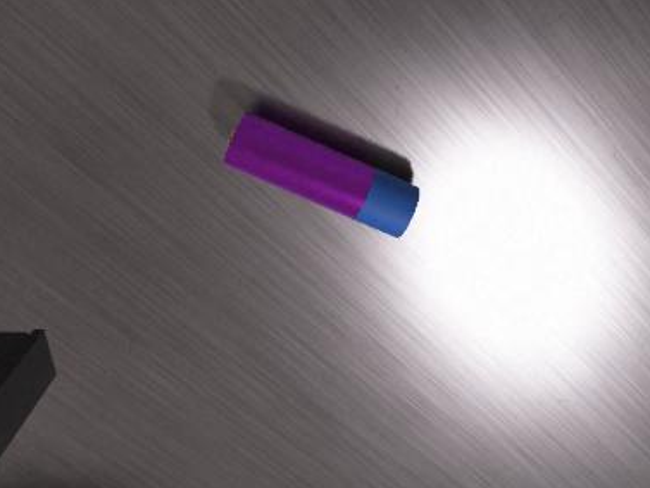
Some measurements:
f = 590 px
How far does the camera sit from the battery seen at (321,175)?
Answer:
The depth is 0.208 metres.
How far does the camera sit from the spot at pixel (564,328)?
Answer:
The depth is 0.255 metres.
How far does the camera sit from the spot at pixel (387,323)?
Answer:
The depth is 0.263 metres.
How far does the camera sit from the spot at pixel (580,256)?
Answer:
The depth is 0.237 metres.
How far does the camera sit from the spot at pixel (633,469)?
Answer:
The depth is 0.293 metres.
How far does the camera sit from the spot at pixel (264,428)?
Answer:
The depth is 0.300 metres.
distance the spot at pixel (580,256) and the battery seen at (321,175)
Answer:
0.114 metres
